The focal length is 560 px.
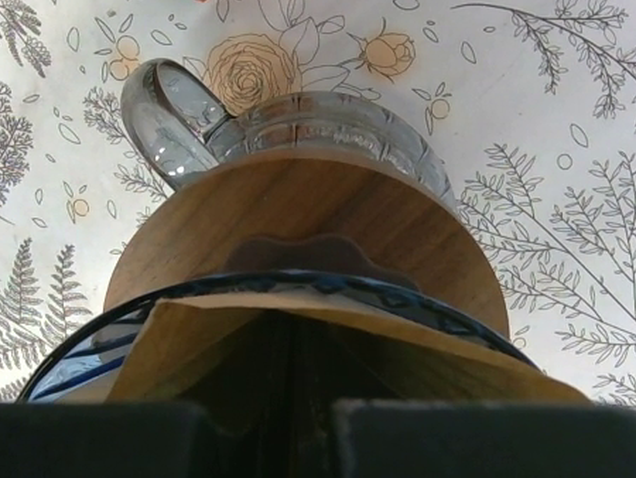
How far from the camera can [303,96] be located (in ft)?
0.714

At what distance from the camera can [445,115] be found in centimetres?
22.3

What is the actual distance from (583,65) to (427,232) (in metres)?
0.137

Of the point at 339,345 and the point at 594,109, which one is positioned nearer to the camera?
the point at 339,345

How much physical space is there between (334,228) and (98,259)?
0.529 feet

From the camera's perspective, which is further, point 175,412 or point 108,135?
point 108,135

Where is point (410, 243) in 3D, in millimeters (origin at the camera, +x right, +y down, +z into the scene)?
(21, 1, 125)

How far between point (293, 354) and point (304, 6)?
159 mm

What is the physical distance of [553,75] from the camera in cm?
21.7

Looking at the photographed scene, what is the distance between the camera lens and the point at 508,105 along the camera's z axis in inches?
8.72

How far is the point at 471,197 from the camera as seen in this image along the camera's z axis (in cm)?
23.3

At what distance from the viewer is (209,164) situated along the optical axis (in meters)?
0.163

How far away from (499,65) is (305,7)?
79mm

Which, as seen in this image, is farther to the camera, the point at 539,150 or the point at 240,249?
the point at 539,150

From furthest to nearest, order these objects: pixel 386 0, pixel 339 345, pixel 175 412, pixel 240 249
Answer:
pixel 386 0 > pixel 240 249 > pixel 339 345 > pixel 175 412

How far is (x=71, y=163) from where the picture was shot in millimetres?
234

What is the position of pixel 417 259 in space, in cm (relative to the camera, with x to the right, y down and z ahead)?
(2.2, 0.5, 12.5)

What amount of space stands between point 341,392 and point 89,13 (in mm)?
201

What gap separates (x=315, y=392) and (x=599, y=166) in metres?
0.194

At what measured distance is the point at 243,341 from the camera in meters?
0.103

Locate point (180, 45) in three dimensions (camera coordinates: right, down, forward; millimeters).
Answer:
(-55, -77, 219)

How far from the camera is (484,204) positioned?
0.233 metres

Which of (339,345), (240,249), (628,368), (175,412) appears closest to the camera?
(175,412)
